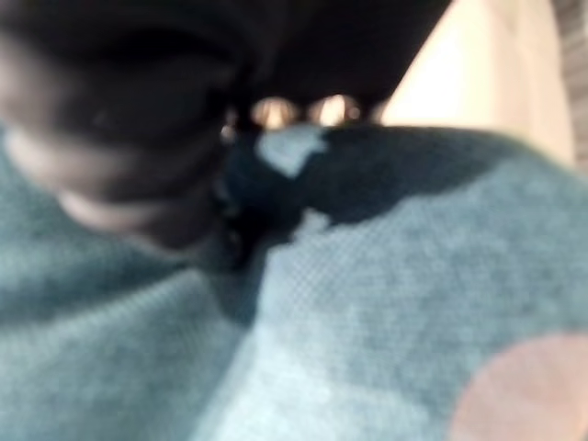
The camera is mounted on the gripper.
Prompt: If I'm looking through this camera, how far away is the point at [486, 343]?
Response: That's 7.1 centimeters.

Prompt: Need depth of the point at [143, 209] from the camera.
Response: Somewhere near 6.4 centimeters.

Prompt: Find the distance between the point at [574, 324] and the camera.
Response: The camera is 6.8 centimeters from the point at [574, 324].

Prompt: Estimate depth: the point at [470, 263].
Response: The camera is 8.0 centimeters from the point at [470, 263].

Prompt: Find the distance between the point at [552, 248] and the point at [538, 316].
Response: It comes to 1.9 centimeters.

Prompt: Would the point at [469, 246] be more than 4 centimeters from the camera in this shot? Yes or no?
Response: yes

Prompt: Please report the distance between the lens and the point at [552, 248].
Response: Roughly 7.6 centimeters.

